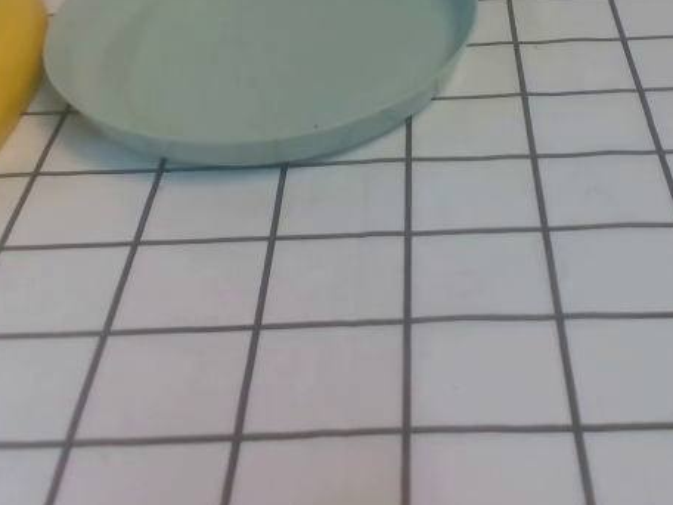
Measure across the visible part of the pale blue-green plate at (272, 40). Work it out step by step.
Real size ≈ 19.1 cm
Opposite edges: (44, 50), (470, 30)
Size in the image = √((470 - 44)² + (50 - 30)²) = 426 px
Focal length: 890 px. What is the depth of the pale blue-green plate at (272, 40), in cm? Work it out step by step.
Depth = focal length × real size / size in the image = 890 × 19.1 / 426 = 39.9 cm
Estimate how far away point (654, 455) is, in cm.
25.7
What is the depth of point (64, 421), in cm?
27.5
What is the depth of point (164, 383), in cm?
28.4
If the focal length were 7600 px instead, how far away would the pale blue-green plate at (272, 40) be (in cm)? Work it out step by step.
Depth = focal length × real size / size in the image = 7600 × 19.1 / 426 = 340.8 cm
